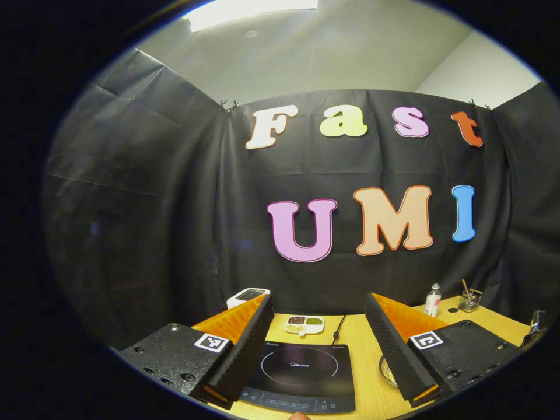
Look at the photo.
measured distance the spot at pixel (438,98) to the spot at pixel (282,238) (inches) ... 48.5
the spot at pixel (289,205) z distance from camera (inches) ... 31.0
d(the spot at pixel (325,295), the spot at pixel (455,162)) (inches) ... 36.6
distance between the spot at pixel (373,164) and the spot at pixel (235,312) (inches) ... 30.4
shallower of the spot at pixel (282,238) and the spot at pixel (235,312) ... spot at pixel (235,312)
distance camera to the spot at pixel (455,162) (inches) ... 21.5
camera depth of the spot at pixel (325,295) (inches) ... 28.1
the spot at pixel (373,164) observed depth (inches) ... 27.0
